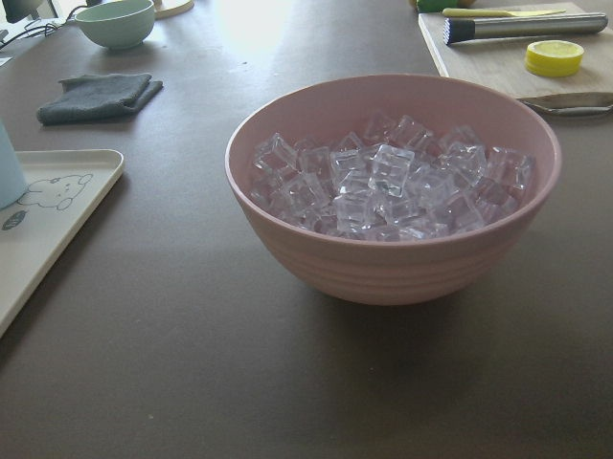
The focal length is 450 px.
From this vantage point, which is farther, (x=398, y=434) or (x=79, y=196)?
(x=79, y=196)

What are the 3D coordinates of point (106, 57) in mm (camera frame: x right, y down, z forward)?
(-340, -297, 756)

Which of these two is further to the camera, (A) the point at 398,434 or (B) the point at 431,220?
(B) the point at 431,220

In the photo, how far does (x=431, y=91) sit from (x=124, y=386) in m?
0.30

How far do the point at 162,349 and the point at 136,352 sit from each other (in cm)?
1.7

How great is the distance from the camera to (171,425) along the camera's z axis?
252 mm

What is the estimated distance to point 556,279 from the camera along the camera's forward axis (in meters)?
0.30

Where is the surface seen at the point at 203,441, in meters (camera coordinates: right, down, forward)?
(-0.057, 0.115, 0.244)

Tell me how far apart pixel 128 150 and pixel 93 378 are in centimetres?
29.6

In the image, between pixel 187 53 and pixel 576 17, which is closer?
pixel 576 17

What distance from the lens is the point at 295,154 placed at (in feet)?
1.08

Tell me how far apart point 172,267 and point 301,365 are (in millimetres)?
139

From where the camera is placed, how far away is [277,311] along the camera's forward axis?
30.7cm

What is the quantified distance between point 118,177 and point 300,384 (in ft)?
0.99

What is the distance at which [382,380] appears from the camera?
26.1 cm

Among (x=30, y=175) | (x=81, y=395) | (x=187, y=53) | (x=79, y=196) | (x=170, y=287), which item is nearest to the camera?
(x=81, y=395)

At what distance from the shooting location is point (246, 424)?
9.79 inches

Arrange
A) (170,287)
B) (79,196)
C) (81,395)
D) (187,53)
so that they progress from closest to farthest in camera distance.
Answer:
(81,395), (170,287), (79,196), (187,53)

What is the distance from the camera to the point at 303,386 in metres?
0.26

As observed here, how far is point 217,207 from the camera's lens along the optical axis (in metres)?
0.41

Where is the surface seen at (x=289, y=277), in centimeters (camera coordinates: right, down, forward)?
(-1.3, 3.4, 33.1)

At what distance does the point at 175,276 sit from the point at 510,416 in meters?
0.24

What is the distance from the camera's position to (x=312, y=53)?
67.9 centimetres
